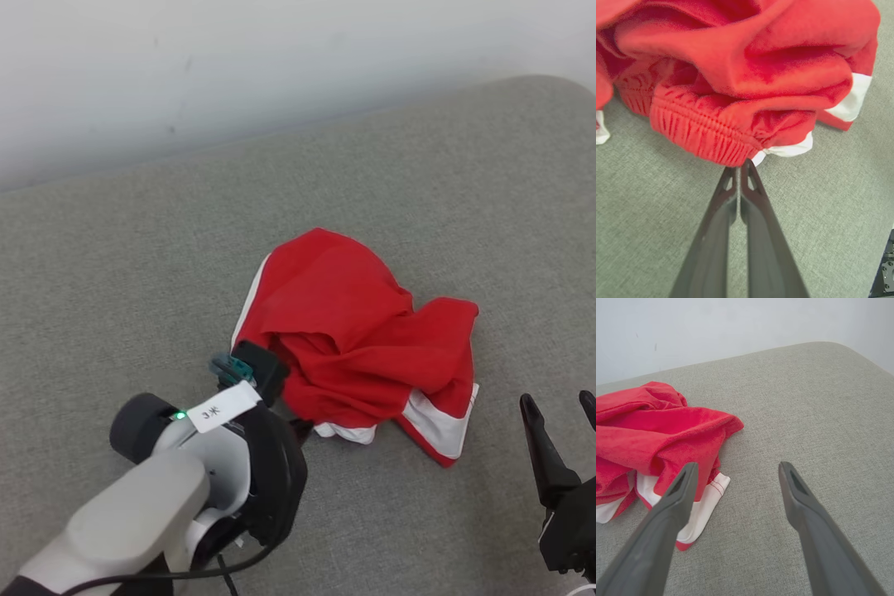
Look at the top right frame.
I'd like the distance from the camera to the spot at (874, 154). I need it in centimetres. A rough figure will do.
20
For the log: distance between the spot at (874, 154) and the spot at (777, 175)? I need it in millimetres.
112
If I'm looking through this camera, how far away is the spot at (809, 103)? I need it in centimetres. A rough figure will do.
9
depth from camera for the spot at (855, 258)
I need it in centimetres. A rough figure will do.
16
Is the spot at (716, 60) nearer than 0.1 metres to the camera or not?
yes
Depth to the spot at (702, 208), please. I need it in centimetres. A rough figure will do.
12
